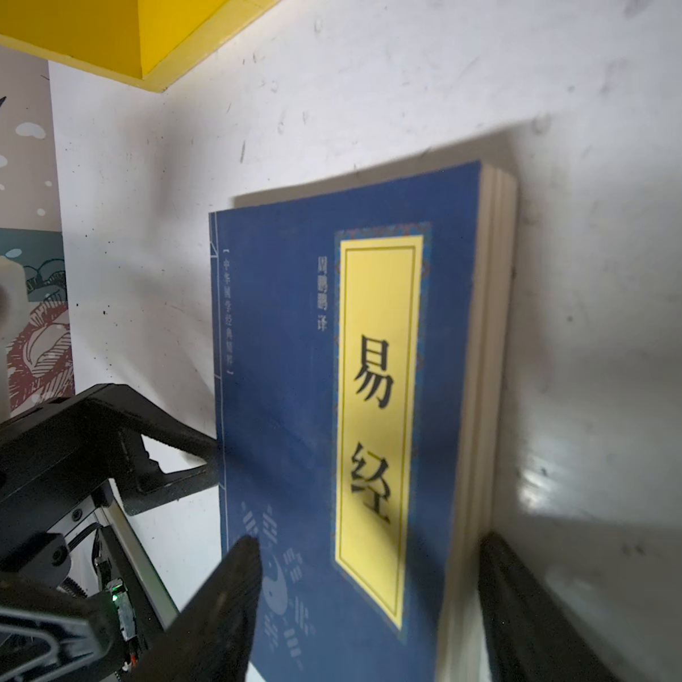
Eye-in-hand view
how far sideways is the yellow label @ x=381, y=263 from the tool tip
For the yellow label @ x=381, y=263: 0.4cm to the right.

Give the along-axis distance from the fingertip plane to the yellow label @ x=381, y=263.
Something like 2.8cm.

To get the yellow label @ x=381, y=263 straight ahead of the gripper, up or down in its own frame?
In gripper coordinates, the vertical direction toward the yellow label @ x=381, y=263 is up.

